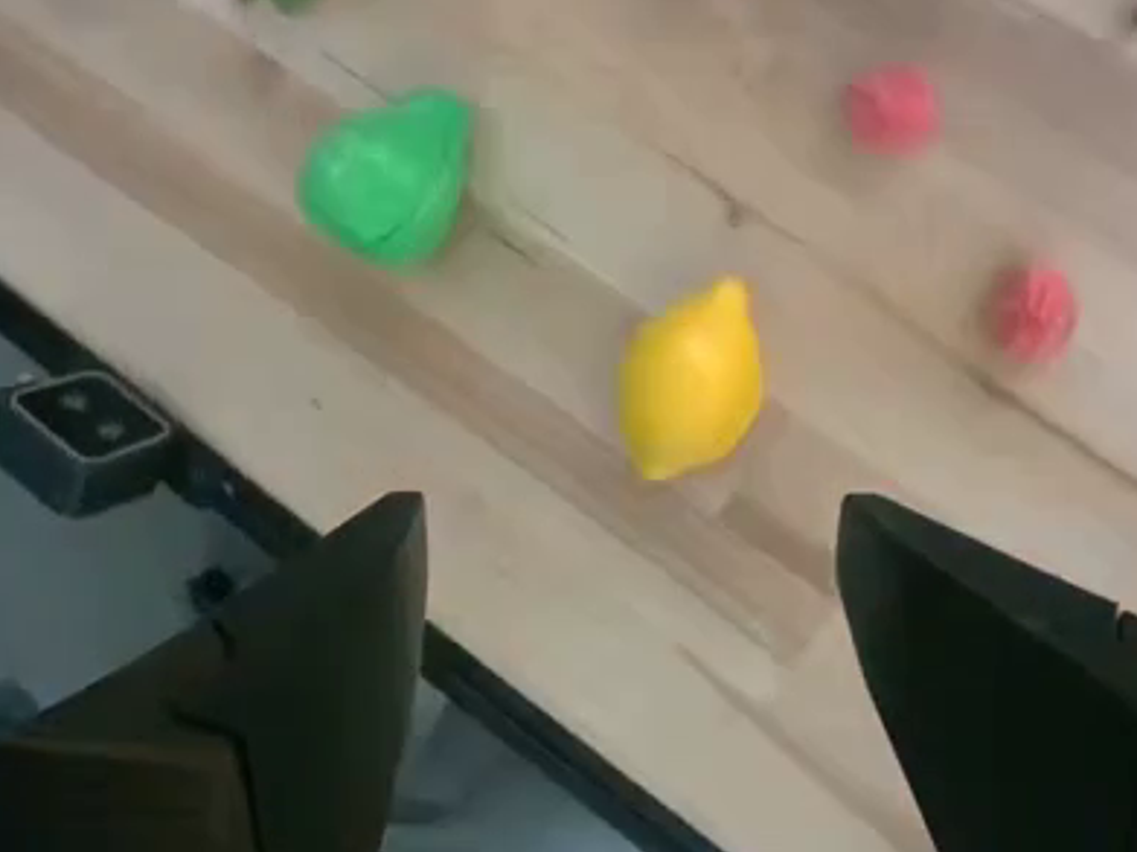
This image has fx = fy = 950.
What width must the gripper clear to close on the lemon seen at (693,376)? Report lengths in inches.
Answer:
It's about 2 inches across.
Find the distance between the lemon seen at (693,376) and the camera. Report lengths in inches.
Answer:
Roughly 11 inches.
